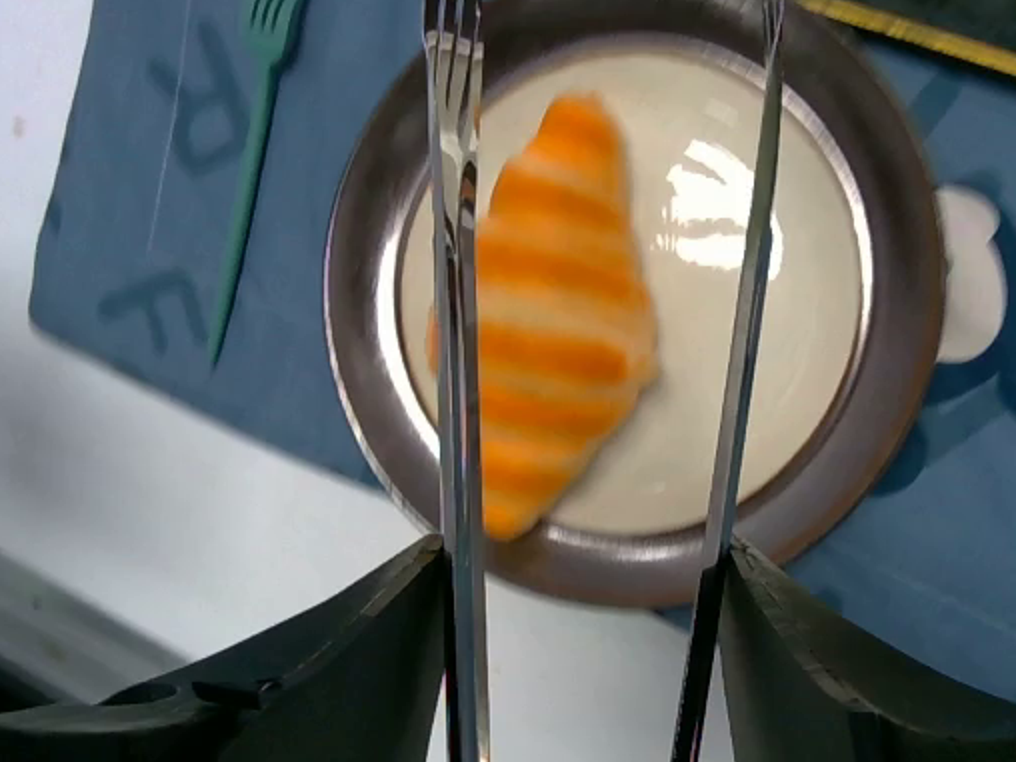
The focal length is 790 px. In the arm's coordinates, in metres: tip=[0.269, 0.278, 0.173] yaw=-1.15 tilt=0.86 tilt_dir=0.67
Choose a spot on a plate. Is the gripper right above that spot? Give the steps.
Plate: pixel (665, 49)
Spot straight below the gripper: (706, 493)
Error right in the picture: about -0.016 m
Error up in the picture: about 0.154 m
Picture right, in the arm's axes = (cos(yaw), sin(yaw)) = (cos(-1.15), sin(-1.15)) = (0.408, -0.913)
Picture up, in the arm's axes = (-sin(yaw), cos(yaw)) = (0.913, 0.408)
Move = error right * picture right + error up * picture up = -0.016 * (0.408, -0.913) + 0.154 * (0.913, 0.408) = (0.134, 0.077) m
Goal = tip + move = (0.269, 0.278) + (0.134, 0.077) = (0.403, 0.355) m
Distance to move = sqrt(0.134^2 + 0.077^2) = 0.155 m
Lined up (within 0.02 m)? 0.155 >= 0.02, so no
